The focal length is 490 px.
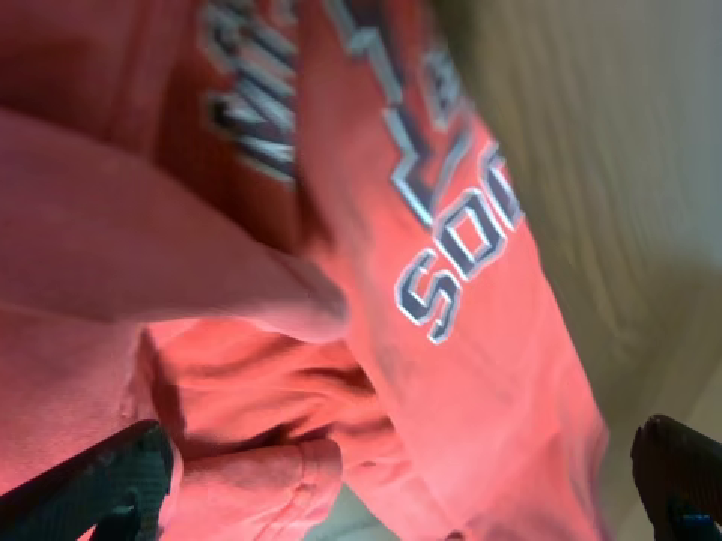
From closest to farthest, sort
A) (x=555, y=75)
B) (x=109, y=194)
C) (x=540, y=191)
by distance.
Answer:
(x=109, y=194), (x=555, y=75), (x=540, y=191)

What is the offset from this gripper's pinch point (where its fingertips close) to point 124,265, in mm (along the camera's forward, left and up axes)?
(8, 55, 35)

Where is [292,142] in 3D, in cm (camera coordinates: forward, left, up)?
(14.7, 2.0, 3.8)

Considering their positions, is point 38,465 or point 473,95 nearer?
point 38,465

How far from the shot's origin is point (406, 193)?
7.65 inches

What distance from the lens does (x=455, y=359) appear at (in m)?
0.255

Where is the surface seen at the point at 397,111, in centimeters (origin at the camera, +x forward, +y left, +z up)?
(17.5, -1.4, 5.7)

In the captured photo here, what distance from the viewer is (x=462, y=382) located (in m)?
0.266

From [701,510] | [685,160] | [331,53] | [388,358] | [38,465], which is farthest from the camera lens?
[685,160]

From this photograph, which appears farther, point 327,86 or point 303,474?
point 303,474

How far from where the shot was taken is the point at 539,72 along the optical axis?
0.229m

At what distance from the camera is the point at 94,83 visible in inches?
4.25

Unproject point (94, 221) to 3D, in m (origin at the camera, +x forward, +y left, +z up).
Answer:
(0.100, 0.052, 0.010)

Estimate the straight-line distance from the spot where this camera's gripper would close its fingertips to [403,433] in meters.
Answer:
0.149

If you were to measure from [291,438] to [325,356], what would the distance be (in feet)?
0.120

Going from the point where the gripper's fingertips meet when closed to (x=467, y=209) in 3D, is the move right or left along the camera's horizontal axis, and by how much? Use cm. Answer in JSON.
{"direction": "right", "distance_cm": 4.1}

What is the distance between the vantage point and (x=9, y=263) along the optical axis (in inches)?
3.60

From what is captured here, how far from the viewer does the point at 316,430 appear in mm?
206

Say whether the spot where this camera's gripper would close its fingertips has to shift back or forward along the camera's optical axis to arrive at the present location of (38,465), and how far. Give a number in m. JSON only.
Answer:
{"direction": "forward", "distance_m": 0.032}

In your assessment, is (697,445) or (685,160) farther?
(685,160)

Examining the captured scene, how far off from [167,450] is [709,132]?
46.0 cm

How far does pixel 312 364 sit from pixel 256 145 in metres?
0.089

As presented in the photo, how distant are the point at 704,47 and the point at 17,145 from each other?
402mm

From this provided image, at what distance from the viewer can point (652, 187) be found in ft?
1.158

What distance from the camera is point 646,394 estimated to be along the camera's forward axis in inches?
22.27

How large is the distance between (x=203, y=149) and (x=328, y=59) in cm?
4.7
